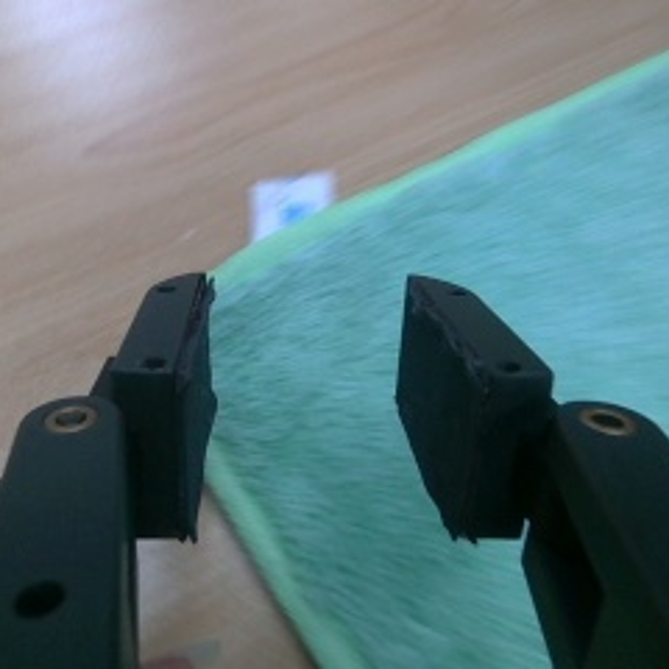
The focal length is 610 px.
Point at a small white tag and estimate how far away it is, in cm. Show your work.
Location: (291, 199)
Edges: (253, 211), (333, 199)
Span in pixels = sqrt((333 - 253)**2 + (211 - 199)**2) = 81 px
Physical span ~ 2.1 cm
Distance = focal length * physical span / span in pixels = 610 * 2.1 / 81 = 15.8 cm
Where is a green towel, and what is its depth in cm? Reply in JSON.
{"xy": [642, 218], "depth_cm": 16.3}
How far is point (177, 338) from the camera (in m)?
0.083
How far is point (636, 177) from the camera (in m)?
0.170
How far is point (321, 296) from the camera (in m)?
0.145
